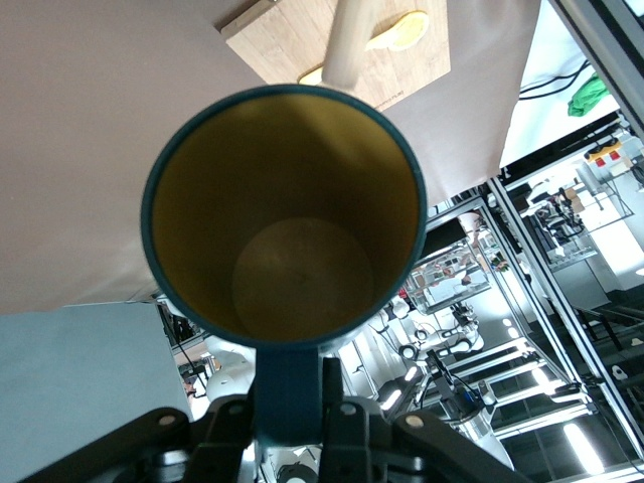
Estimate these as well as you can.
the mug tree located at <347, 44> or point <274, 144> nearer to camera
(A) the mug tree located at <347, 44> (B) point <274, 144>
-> (B) point <274, 144>
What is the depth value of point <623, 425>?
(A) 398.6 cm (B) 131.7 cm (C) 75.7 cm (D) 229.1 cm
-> (B) 131.7 cm
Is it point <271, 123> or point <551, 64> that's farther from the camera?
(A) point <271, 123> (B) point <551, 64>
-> (B) point <551, 64>
